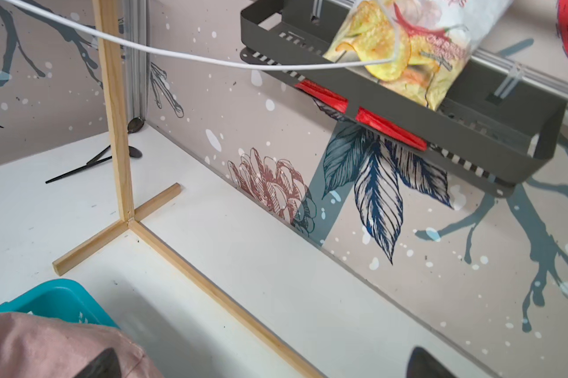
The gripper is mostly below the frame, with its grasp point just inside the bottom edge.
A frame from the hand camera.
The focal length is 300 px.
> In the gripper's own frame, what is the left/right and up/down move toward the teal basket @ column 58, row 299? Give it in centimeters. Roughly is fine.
25 centimeters to the left / 18 centimeters down
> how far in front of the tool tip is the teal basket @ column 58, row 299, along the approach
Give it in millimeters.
206 millimeters
